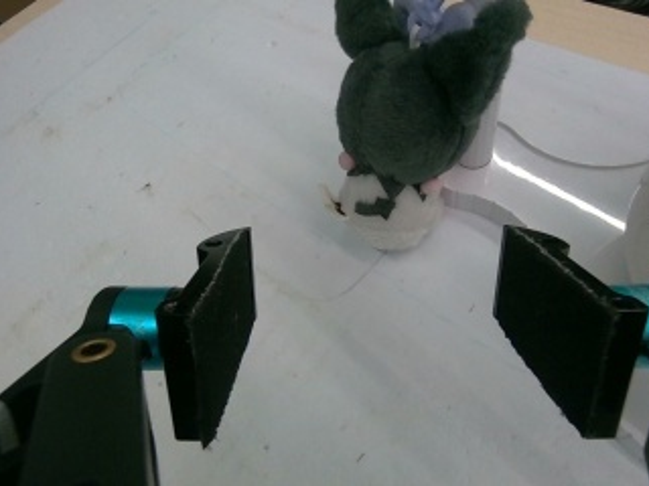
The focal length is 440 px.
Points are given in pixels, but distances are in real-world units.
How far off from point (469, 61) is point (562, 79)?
6.66 inches

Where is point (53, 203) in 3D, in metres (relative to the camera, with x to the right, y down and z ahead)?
(-0.194, -0.028, 0.317)

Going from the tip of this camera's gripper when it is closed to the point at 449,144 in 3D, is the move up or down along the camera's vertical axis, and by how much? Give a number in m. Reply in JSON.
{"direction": "up", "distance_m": 0.046}

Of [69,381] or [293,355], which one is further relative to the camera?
[293,355]

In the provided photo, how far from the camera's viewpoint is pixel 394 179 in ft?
0.660

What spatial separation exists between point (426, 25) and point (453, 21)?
1.4 centimetres

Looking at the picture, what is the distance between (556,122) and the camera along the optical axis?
10.31 inches

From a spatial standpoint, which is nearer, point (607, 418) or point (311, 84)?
point (607, 418)

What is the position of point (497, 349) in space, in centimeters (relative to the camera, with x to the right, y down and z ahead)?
(8.2, 5.0, 20.8)

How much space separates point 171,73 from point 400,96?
0.864ft

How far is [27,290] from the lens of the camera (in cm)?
28.1

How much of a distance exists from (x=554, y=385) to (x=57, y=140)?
0.387 meters

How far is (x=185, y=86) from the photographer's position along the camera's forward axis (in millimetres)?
351

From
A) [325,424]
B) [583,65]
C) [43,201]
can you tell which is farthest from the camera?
[43,201]

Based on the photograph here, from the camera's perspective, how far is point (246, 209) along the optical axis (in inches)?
10.91

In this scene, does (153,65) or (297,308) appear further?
(153,65)

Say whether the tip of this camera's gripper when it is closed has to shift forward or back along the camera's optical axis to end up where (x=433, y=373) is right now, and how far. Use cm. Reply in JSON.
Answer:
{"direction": "forward", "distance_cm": 9.6}

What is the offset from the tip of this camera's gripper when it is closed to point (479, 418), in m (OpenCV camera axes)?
(0.059, 0.072, 0.082)

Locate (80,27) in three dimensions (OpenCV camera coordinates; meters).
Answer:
(-0.242, -0.214, 0.437)

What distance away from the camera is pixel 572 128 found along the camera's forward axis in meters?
0.257

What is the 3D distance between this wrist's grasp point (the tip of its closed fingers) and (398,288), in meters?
0.125

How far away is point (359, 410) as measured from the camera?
0.206 meters

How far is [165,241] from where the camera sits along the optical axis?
27.7 centimetres

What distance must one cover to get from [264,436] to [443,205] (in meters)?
0.151

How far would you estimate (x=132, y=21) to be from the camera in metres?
0.420

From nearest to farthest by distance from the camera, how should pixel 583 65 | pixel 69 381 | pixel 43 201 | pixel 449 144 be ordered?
pixel 69 381, pixel 449 144, pixel 583 65, pixel 43 201

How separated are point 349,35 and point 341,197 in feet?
0.249
